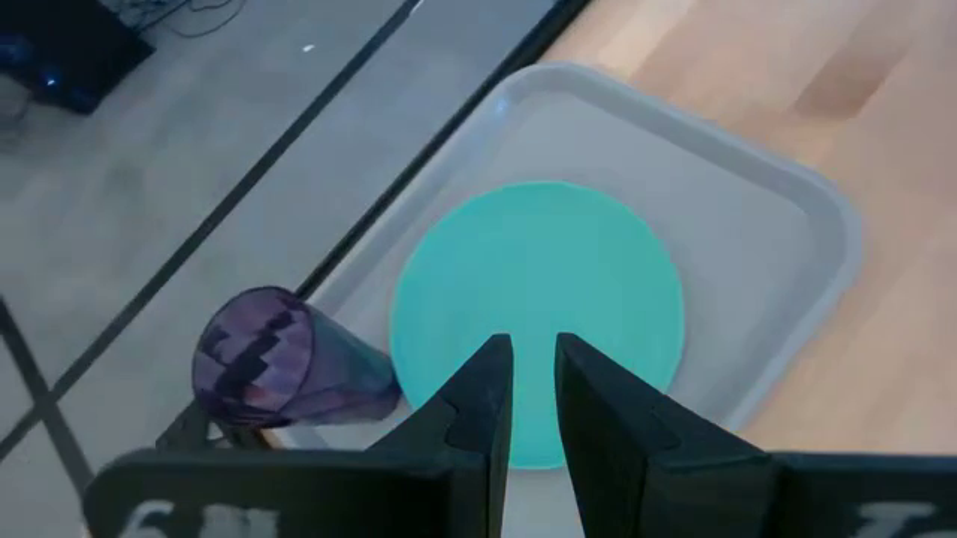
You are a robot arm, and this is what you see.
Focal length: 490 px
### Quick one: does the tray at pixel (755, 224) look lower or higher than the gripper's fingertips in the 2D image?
higher

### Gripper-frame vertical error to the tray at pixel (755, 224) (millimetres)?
44 mm down

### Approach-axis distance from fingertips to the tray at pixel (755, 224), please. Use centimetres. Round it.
30 cm

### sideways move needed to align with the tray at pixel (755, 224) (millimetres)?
218 mm to the right

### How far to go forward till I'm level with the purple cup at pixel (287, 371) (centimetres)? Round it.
20 cm

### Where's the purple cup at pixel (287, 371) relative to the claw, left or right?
left

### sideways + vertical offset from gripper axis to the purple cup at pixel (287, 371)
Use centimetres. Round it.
15 cm to the left, 12 cm down

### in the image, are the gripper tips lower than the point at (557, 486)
no

